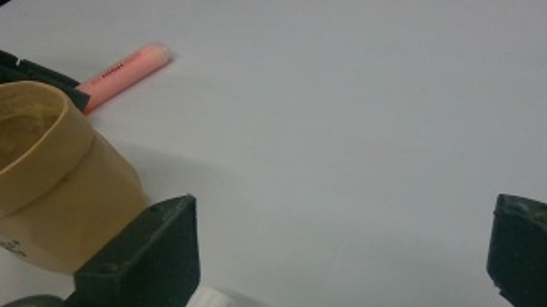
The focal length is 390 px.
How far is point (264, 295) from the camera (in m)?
0.182
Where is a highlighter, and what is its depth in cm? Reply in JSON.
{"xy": [140, 63], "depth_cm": 31.9}
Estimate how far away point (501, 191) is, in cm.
19.3
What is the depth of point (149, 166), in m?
0.255
